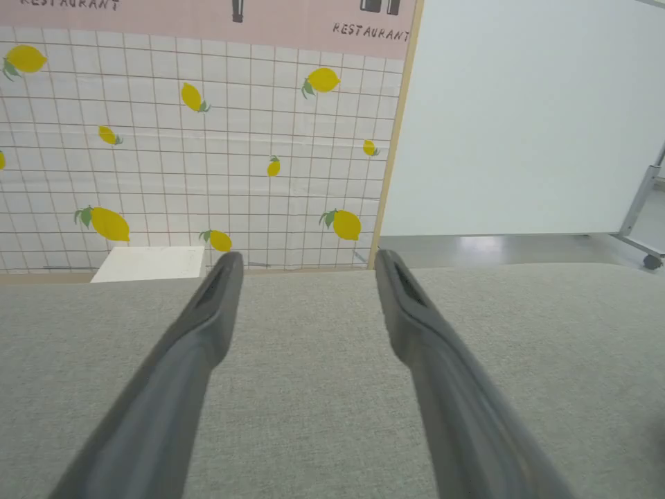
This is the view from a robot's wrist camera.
closer one? the white wheeled board at pixel [535, 118] / the spot at pixel [287, 281] Going with the spot at pixel [287, 281].
Estimate the camera's range to the tiled wall at pixel [132, 139]. Estimated at 68.0 centimetres.
Which one's nearer, the spot at pixel [116, 86] or the spot at pixel [320, 342]? It's the spot at pixel [320, 342].
